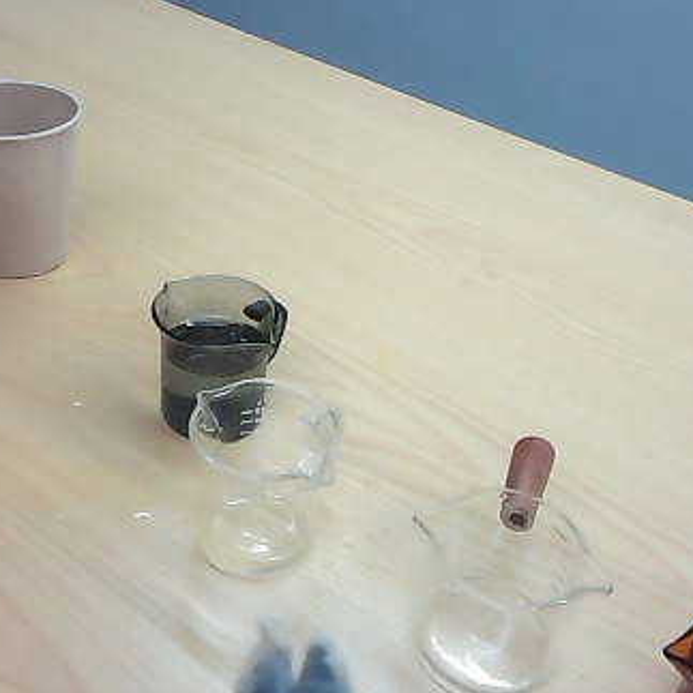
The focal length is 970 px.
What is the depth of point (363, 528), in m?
0.440
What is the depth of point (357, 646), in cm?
38.9
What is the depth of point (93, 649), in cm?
37.2
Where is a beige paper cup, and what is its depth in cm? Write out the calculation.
Position in the image: (7, 168)
Edges: (7, 80), (7, 275)
Apparent size = 275 - 80 = 195 px
Actual size ~ 11.1 cm
Distance = focal length * actual size / apparent size = 970 * 11.1 / 195 = 55.2 cm
